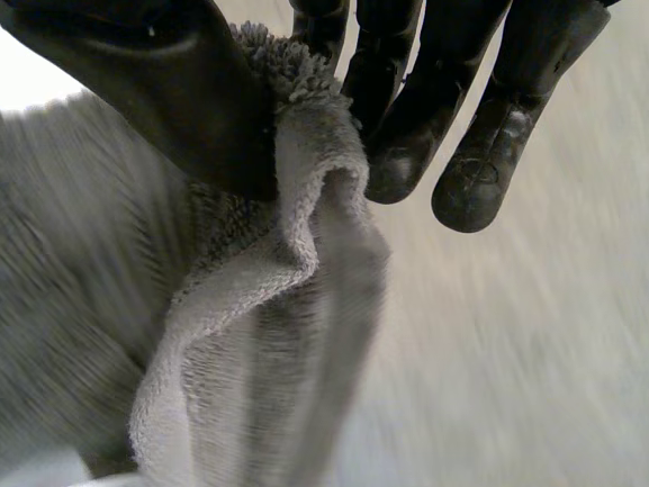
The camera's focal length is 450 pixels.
How far is the point at x=507, y=380 from me, looking through this camera? (Unit: inches)
=> 24.5
depth of the point at x=596, y=310
(Unit: inches)
=> 22.7
The point at x=609, y=330 is less than 10 inches from camera, true?
=> no
Say the depth of the point at x=388, y=343. (Unit: inches)
=> 25.4
What's the depth to the point at x=622, y=272? (Unit: inches)
=> 22.1
What's the distance between the point at x=596, y=310 and the point at x=388, y=343? (Unit: inches)
=> 11.0
Estimate the true distance between the point at x=622, y=272 and the point at x=458, y=287. (Unit: inches)
=> 8.0
What's the 3D distance the point at x=609, y=330 to the point at x=578, y=461? (Unit: inches)
=> 8.0
